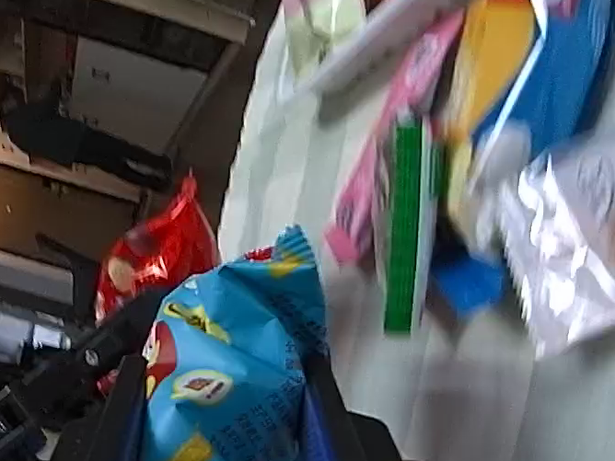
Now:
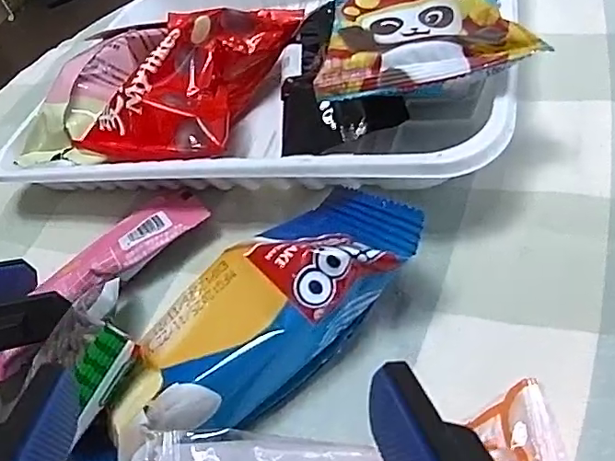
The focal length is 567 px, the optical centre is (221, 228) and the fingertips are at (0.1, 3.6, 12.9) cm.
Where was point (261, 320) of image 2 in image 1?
[524, 41]
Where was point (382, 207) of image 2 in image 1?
out of view
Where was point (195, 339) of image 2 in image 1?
[483, 92]
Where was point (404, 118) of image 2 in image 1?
out of view
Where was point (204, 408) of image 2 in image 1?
[519, 145]
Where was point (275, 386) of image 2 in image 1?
[578, 103]
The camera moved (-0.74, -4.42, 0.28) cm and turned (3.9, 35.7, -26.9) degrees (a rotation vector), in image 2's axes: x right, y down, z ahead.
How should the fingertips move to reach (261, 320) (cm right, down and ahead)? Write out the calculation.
In image 1: (524, 41)
Lens distortion: noticeable, but triangulation still works here
Corrected for the turn = (524, 41) rotated by (-3.9, -35.7, 26.9) degrees = (190, 162)
Shift in y = 162 - 320 = -158 px
Pixels from centre = 162 - 228 = -66 px
Depth = (focal length * move down - pixels from centre * move ahead) / shift = (567 * (-4.42) - (-66) * 0.28) / (-158) = (-2506.14 - (-18.48)) / (-158) = -2487.66 / (-158) = 15.7 cm
Right of the camera = (x - centre x) * depth / focal length = (261 - 221) * 15.7 / 567 = 1.1 cm
Down from the camera = (y - centre y) * depth / focal length = (320 - 228) * 15.7 / 567 = 2.5 cm
Offset = (right, down, depth) - fingertips = (1.1, 2.5, 15.7) - (0.1, 3.6, 12.9) = (1.0, -1.1, 2.8) cm
Between the fingers? no
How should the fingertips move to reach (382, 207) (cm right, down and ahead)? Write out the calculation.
In image 1: out of view, so can't triangulate
Depth by eye ~ 17.0 cm
Right of the camera ~ 5.0 cm
Down from the camera ~ -0.7 cm
Offset = (right, down, depth) - fingertips = (5.0, -0.7, 17.0) - (0.1, 3.6, 12.9) = (4.9, -4.3, 4.1) cm
Between the fingers? no
